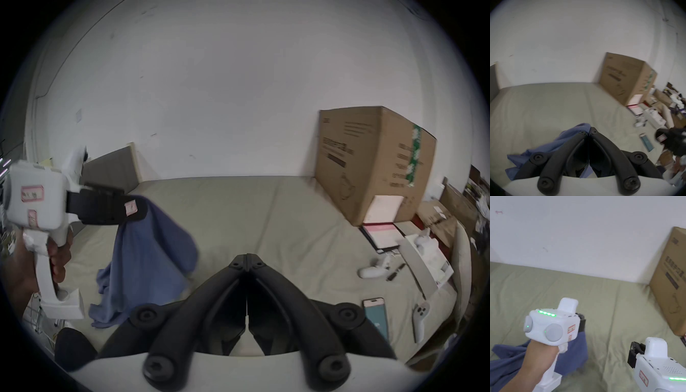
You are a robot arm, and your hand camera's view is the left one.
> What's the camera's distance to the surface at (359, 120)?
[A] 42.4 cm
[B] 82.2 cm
A
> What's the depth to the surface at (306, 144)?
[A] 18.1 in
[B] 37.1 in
B
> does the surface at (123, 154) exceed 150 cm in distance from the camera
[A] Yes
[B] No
B
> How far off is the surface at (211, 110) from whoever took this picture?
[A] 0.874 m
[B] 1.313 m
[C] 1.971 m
A
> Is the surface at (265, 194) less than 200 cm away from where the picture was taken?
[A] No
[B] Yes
B
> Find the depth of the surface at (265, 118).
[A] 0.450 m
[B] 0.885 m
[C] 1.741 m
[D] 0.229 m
B
